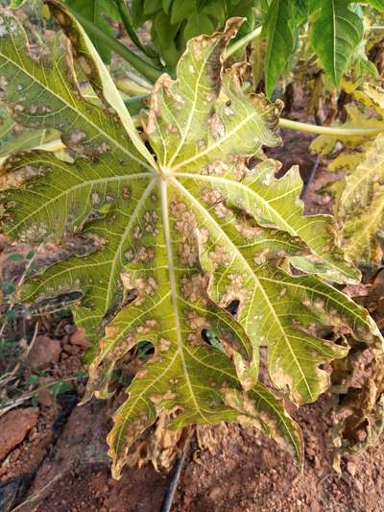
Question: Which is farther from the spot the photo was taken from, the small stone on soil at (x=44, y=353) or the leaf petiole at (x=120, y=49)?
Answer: small stone on soil

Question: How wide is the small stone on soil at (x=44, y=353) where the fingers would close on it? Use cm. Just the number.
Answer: 5.4

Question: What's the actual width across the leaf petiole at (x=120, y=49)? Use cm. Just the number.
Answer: 1.2

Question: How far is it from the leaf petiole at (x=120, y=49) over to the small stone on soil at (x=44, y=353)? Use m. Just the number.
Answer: 0.514

